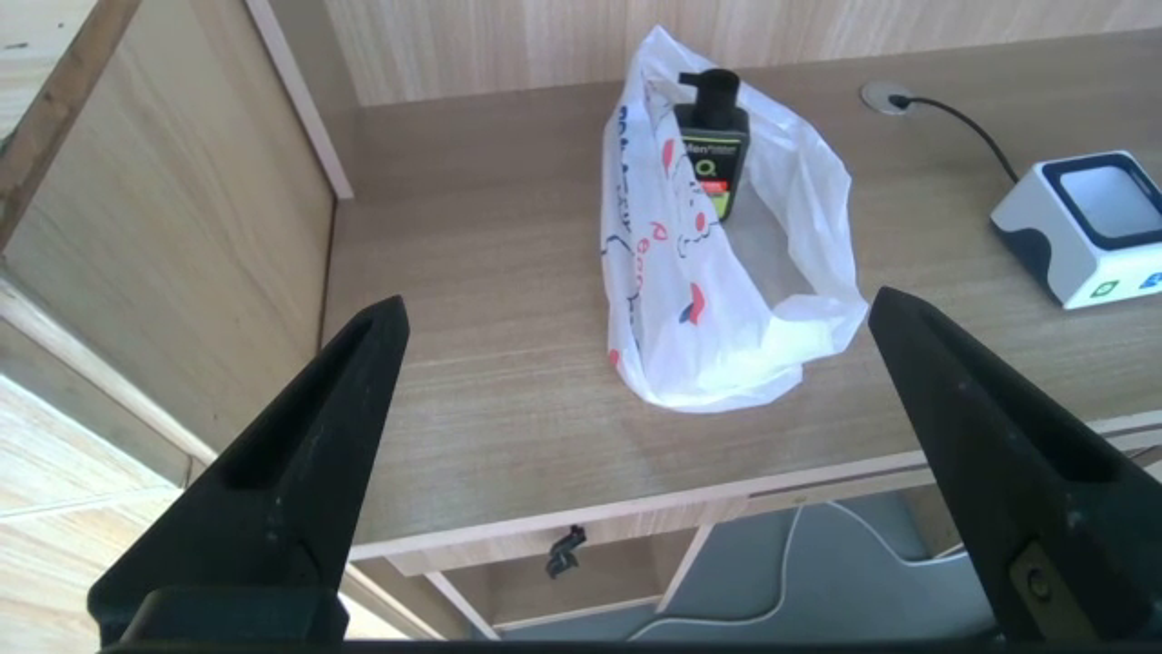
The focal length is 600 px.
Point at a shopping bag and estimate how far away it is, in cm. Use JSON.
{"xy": [727, 271], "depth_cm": 33.2}
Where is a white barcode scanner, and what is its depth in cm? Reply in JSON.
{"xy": [1088, 227], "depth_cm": 45.0}
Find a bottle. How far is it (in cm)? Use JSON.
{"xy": [709, 142], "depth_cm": 45.5}
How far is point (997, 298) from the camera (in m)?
0.482
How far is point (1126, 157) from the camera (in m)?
0.480
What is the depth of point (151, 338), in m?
0.264
